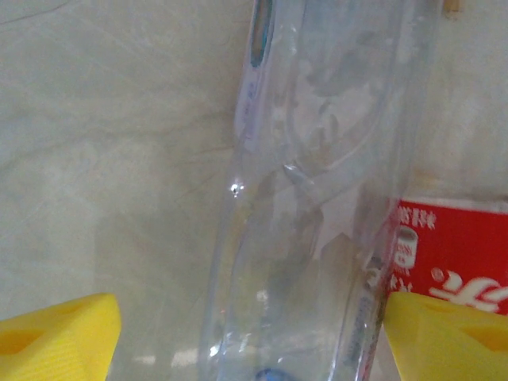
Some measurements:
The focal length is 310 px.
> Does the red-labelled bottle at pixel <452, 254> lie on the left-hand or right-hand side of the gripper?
right
